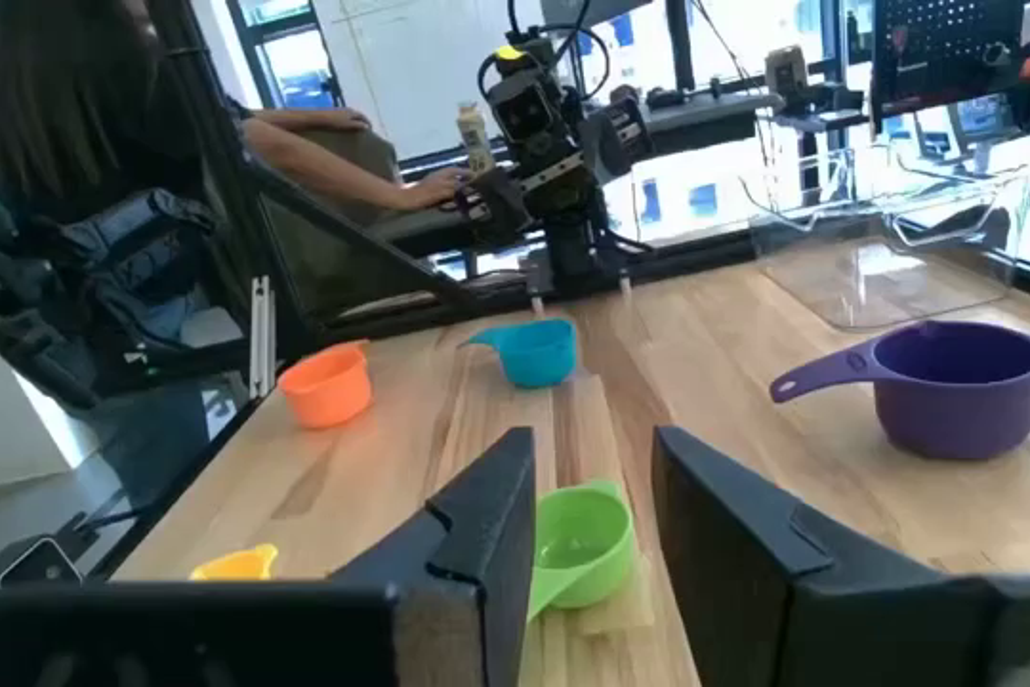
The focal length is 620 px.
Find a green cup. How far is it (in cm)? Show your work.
Location: (582, 518)
Edges: (579, 607), (589, 484)
Size in the image = sqrt((589 - 579)^2 + (607 - 484)^2) = 123 px
True size: about 6.7 cm
Depth = focal length * true size / size in the image = 620 * 6.7 / 123 = 33.8 cm
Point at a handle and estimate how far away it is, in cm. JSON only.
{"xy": [849, 365], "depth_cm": 36.9}
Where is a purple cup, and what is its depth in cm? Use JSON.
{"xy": [969, 397], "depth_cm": 32.7}
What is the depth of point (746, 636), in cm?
7.0
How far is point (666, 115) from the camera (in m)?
1.096
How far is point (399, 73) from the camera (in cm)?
310.9
